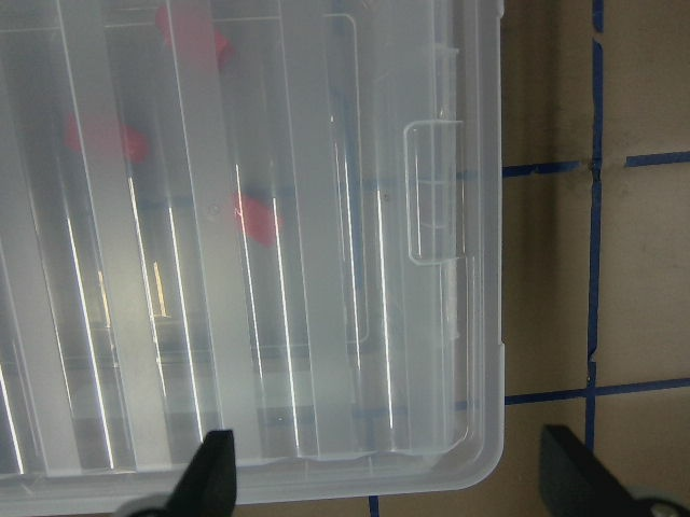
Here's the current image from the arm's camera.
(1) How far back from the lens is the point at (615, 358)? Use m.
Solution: 0.519 meters.
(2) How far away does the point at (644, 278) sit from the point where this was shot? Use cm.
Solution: 50.2 centimeters.
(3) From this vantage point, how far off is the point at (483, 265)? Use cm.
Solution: 31.2 centimeters.
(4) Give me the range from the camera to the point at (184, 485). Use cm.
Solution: 11.5 centimeters.
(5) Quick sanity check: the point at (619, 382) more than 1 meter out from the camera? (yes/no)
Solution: No.
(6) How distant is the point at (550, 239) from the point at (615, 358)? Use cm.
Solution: 14.9 centimeters.
